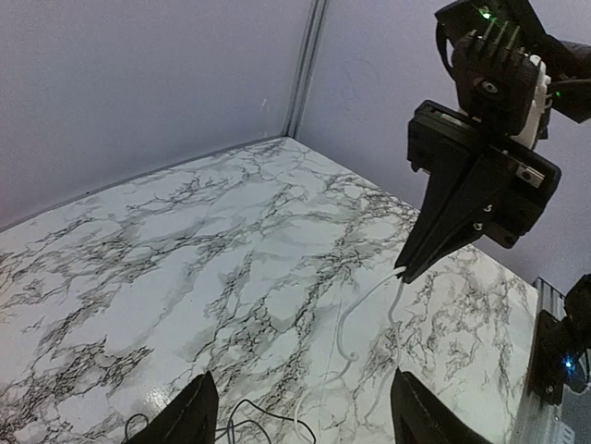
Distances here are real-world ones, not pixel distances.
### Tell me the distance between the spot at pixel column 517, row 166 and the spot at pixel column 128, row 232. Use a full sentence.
A string stretched from the spot at pixel column 517, row 166 to the spot at pixel column 128, row 232 would measure 46.1 centimeters.

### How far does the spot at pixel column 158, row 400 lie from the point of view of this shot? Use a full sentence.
The spot at pixel column 158, row 400 is at a depth of 24.7 centimeters.

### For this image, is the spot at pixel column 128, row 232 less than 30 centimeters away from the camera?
No

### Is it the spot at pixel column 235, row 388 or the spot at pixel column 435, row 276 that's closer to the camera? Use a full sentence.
Between the spot at pixel column 235, row 388 and the spot at pixel column 435, row 276, the lens is nearest to the spot at pixel column 235, row 388.

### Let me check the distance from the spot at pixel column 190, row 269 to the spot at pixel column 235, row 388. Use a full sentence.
The distance separating the spot at pixel column 190, row 269 and the spot at pixel column 235, row 388 is roughly 16.9 centimeters.

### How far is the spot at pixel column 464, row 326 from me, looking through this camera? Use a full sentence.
The spot at pixel column 464, row 326 is at a depth of 39.7 centimeters.

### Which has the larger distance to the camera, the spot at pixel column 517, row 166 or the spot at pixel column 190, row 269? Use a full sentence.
Comparing how far the spot at pixel column 517, row 166 and the spot at pixel column 190, row 269 are from the camera, the farther is the spot at pixel column 190, row 269.

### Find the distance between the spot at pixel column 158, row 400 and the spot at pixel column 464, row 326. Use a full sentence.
As the crow flies, the spot at pixel column 158, row 400 to the spot at pixel column 464, row 326 is 40.4 centimeters.

